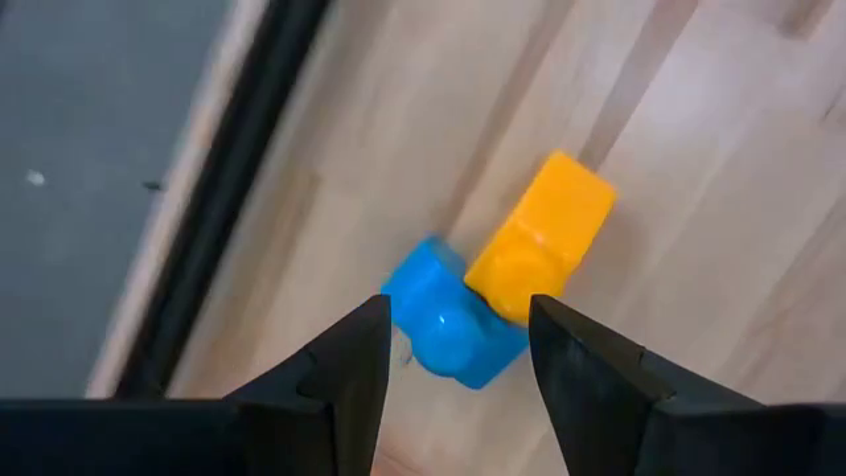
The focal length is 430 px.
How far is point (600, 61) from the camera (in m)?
0.172
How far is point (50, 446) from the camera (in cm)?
3.5
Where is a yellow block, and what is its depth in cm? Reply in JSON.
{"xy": [530, 258], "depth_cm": 14.7}
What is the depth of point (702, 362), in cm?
18.5
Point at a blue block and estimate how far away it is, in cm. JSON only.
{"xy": [468, 344], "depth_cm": 14.4}
